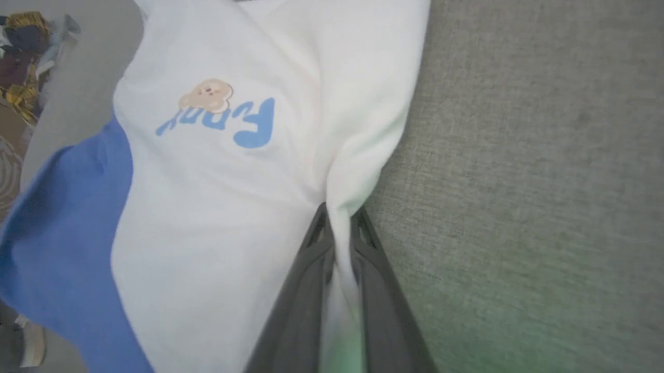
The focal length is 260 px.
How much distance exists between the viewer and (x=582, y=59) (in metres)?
0.082

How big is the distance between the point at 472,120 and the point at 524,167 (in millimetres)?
24

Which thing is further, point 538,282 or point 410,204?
point 410,204

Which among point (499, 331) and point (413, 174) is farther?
point (413, 174)

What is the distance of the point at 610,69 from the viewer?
7.8 cm

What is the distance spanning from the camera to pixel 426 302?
9.0cm

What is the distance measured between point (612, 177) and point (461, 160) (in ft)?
0.138

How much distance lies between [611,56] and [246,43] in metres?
0.155

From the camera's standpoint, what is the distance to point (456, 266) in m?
0.088

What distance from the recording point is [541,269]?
0.076m

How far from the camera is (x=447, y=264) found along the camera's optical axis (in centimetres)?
9.0

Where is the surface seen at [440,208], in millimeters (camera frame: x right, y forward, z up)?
(40, 94, -9)

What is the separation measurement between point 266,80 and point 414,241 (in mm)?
105

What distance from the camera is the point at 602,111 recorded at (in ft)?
0.254

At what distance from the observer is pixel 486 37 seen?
0.098m

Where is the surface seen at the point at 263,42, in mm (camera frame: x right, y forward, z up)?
(-36, 135, 77)
